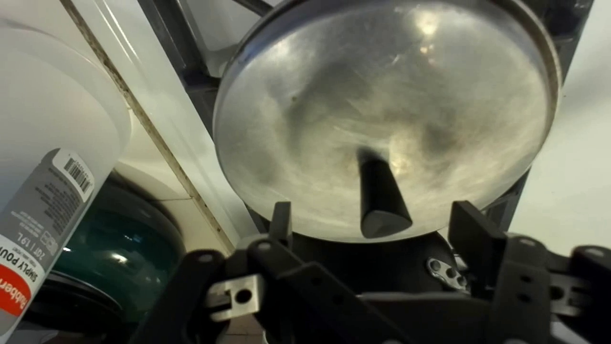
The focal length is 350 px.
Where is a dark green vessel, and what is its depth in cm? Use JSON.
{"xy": [124, 252], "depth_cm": 31.7}
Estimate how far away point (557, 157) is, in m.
0.29
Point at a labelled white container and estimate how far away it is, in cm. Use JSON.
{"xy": [57, 110], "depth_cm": 21.8}
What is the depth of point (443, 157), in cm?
15.9
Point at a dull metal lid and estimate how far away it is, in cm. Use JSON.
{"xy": [324, 114], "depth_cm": 14.5}
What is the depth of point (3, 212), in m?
0.18
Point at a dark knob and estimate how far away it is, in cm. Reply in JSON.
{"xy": [382, 196], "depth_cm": 14.4}
